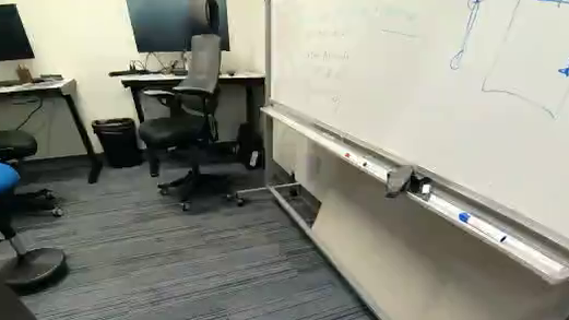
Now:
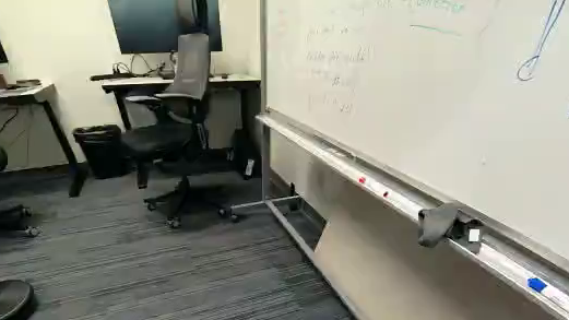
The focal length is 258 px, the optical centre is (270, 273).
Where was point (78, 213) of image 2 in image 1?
[98, 197]
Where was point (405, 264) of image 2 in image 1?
[385, 229]
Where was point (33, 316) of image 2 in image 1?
[65, 278]
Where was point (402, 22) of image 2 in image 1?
[376, 27]
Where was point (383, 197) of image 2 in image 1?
[363, 166]
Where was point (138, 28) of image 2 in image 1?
[154, 28]
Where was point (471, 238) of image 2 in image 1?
[423, 191]
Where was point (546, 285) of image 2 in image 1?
[470, 216]
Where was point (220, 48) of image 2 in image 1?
[227, 48]
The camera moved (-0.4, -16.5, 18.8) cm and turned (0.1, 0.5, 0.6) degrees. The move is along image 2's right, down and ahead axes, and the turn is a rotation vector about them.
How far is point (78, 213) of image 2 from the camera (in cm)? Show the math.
In image 1: (98, 197)
Lens distortion: small
Corrected for the turn = (98, 197) rotated by (-0.1, -0.5, -0.6) degrees = (94, 199)
Shift in x = 94 − 78 = 16 px
Pixels from centre = 94 − 270 = -176 px
Depth = (focal length × move right − pixels from centre × move ahead) ÷ shift = (258 × (-0.4) − (-176) × 18.8) ÷ 16 = (-103.2 − (-3308.8)) ÷ 16 = 3205.6 ÷ 16 = 200.3 cm
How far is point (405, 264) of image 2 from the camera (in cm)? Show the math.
In image 1: (385, 229)
Lens distortion: small
Corrected for the turn = (385, 229) rotated by (-0.1, -0.5, -0.6) degrees = (382, 228)
Shift in y = 228 − 264 = -36 px
Pixels from centre = 228 − 273 = -45 px
Depth = (focal length × move down − pixels from centre × move ahead) ÷ shift = (258 × (-16.5) − (-45) × 18.8) ÷ (-36) = (-4257 − (-846)) ÷ (-36) = -3411 ÷ (-36) = 94.8 cm
